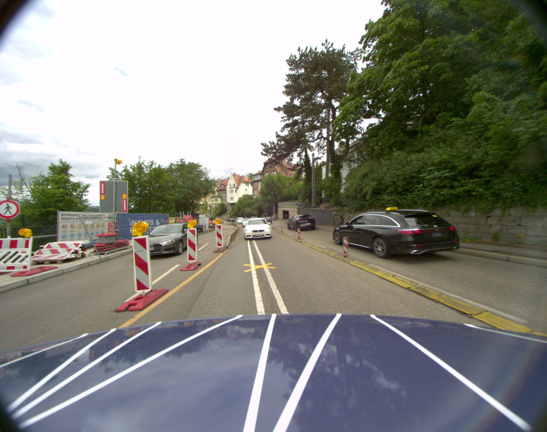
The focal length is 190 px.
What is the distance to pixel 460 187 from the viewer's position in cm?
736

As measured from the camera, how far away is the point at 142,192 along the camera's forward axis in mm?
19071

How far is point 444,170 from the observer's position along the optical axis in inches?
302

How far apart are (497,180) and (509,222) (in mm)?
1405

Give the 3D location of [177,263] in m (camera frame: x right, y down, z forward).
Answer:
(-3.81, 1.77, 7.55)

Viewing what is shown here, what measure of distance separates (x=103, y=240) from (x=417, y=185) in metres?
14.7

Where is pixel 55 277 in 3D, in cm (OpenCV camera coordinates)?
(-681, 183, 597)

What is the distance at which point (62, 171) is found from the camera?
11.5m

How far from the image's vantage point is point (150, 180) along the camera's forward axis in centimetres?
1908

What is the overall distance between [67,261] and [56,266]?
0.95ft

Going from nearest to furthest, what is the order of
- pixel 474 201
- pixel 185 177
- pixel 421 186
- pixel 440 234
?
pixel 440 234
pixel 474 201
pixel 421 186
pixel 185 177

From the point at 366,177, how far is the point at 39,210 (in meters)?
18.2

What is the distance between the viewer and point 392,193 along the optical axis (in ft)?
33.1

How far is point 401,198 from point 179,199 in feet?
105

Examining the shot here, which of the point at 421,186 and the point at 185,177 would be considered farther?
the point at 185,177

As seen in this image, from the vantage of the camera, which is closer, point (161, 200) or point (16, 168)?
point (16, 168)

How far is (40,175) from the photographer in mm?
9777

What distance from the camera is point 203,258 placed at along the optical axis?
8.18 meters

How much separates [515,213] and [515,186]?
92 cm

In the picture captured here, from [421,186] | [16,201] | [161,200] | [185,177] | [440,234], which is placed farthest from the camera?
[185,177]

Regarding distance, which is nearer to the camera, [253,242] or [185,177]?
[253,242]

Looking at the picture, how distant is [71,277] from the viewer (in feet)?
20.6

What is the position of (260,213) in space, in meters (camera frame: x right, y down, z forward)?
(-4.39, -1.44, 62.01)
